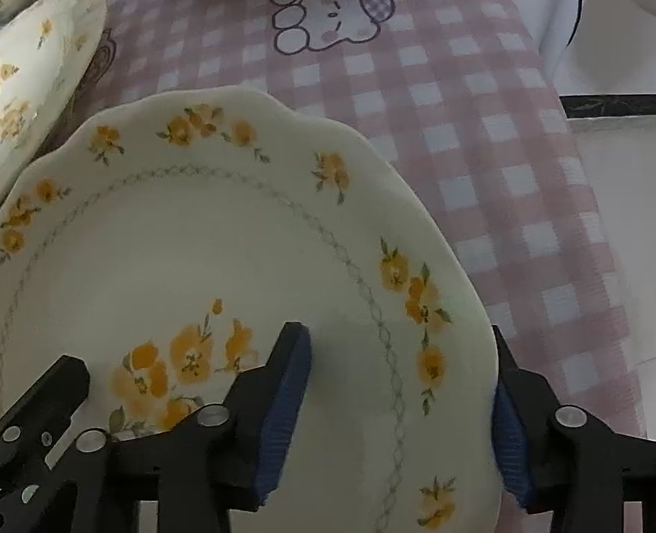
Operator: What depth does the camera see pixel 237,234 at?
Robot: 14.0 cm
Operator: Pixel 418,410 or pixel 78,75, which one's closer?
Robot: pixel 418,410
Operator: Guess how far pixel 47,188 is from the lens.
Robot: 14.4 cm
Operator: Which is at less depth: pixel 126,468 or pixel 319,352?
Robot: pixel 126,468
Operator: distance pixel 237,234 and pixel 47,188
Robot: 8.8 cm
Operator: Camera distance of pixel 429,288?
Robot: 10.2 cm
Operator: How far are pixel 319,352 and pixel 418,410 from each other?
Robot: 3.5 cm
